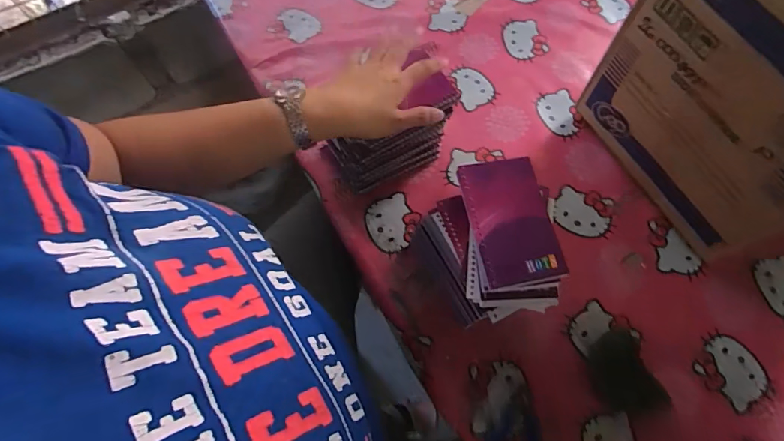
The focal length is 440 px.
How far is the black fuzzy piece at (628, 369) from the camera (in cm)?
51.1
